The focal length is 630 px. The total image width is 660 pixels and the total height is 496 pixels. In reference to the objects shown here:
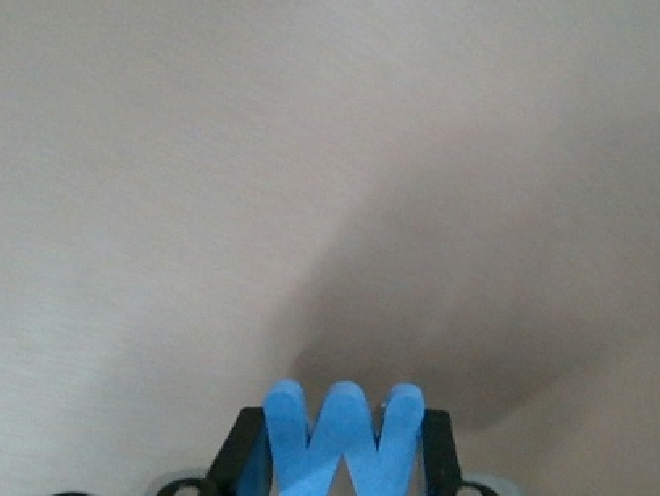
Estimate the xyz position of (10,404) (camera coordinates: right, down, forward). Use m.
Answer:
(-0.085, 0.042, 0.174)

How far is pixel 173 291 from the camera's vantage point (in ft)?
0.550

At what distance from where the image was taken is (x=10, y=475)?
0.177 metres

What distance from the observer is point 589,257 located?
0.160 meters

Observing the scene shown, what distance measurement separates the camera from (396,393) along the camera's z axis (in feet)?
0.473

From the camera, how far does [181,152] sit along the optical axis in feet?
0.534

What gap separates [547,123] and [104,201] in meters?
0.116

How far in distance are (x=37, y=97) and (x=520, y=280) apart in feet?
0.435

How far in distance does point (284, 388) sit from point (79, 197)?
0.073m

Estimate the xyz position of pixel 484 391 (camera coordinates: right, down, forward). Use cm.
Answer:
(4.2, 3.9, 16.6)

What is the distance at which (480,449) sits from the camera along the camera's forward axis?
16.9cm

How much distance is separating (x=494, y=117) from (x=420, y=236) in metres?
0.036

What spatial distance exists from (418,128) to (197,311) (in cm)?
7.5

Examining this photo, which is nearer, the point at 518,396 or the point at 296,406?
the point at 296,406

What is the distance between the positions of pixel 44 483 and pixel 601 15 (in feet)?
0.631

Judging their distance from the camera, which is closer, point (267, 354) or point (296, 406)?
point (296, 406)

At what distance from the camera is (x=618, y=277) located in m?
0.160

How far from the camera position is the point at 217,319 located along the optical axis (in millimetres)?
168

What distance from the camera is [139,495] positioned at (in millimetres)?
176

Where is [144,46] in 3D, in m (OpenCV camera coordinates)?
(-0.047, -0.051, 0.160)

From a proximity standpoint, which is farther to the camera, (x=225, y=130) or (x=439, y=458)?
(x=225, y=130)
